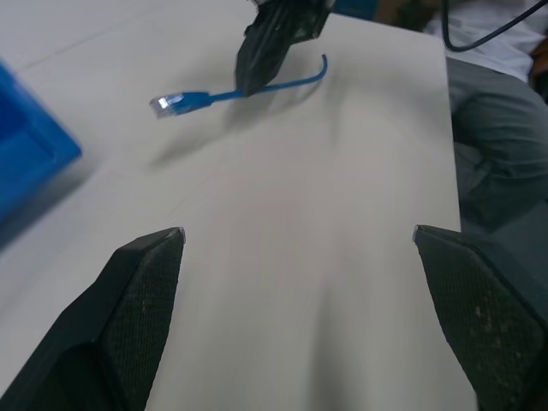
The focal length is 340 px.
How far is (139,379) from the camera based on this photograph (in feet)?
0.222

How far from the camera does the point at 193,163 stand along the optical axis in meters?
0.246

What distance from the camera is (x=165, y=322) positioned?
0.084m

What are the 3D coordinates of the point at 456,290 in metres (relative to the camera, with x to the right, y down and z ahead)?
(0.043, 0.020, 0.079)

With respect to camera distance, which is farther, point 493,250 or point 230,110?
point 230,110

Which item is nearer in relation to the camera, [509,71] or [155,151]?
[155,151]

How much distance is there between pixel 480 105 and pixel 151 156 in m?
0.936

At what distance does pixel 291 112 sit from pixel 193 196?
0.139 meters

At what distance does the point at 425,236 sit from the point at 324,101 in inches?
10.41

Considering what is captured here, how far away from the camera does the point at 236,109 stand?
301 millimetres

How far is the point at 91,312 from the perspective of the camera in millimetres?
60

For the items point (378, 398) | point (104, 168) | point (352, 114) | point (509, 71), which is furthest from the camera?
point (509, 71)

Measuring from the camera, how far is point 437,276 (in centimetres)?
8.9

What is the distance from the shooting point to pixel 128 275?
6.8 cm

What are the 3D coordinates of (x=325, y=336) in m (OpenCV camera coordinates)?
(0.026, 0.065, 0.170)

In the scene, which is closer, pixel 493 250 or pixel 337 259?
pixel 493 250

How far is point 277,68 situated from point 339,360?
20.1 cm

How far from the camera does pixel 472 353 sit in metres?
0.072

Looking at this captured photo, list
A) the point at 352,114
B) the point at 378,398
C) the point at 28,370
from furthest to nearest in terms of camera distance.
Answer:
the point at 352,114 > the point at 378,398 > the point at 28,370

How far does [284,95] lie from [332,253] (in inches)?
7.43

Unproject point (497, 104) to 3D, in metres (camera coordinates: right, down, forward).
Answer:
(0.587, -0.271, 0.874)

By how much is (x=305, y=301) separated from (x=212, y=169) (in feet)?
0.386

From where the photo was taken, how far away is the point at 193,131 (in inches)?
10.67
